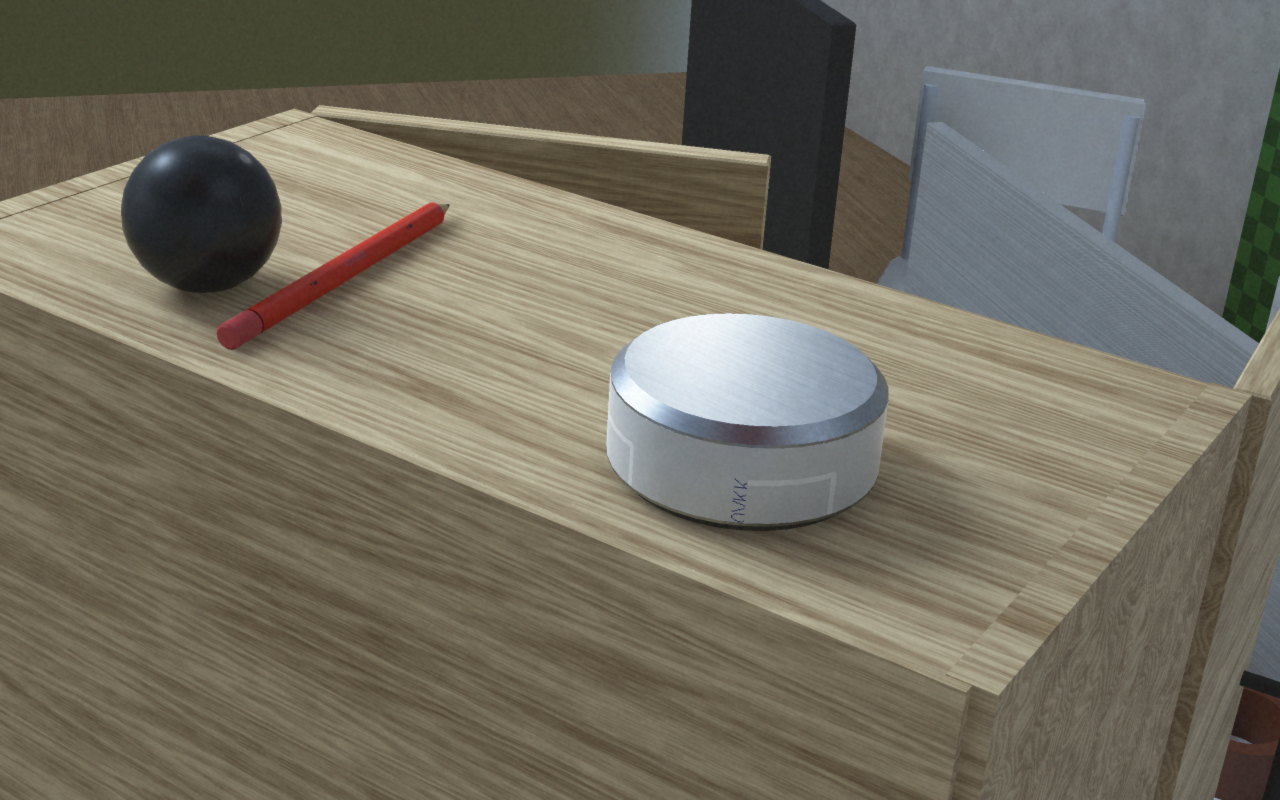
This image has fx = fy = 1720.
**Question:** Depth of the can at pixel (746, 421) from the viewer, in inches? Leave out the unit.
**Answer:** 19

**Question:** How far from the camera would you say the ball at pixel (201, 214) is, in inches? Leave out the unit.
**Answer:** 24

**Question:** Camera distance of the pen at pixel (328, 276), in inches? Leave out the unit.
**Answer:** 25

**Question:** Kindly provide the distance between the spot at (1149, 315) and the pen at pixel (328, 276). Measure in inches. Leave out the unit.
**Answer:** 46

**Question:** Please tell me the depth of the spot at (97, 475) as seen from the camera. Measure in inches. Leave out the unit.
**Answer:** 25

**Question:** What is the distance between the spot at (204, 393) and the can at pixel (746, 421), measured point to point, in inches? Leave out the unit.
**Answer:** 8

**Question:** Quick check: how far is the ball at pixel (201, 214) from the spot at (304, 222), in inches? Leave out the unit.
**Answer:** 4

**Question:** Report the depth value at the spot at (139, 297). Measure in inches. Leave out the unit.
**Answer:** 25

